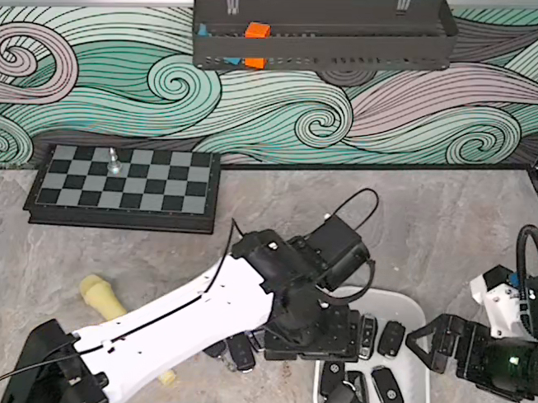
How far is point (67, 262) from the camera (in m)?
1.09
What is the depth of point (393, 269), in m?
1.08
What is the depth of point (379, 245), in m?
1.11
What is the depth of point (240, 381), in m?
0.94
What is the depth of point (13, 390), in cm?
50.6
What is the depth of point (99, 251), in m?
1.11
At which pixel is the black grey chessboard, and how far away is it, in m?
(119, 188), 1.154 m
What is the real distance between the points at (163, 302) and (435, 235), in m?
0.75
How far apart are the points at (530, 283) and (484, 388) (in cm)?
15.4
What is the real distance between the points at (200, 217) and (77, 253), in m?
0.24
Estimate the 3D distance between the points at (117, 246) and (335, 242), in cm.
57.4
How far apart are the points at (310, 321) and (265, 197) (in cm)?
54.4
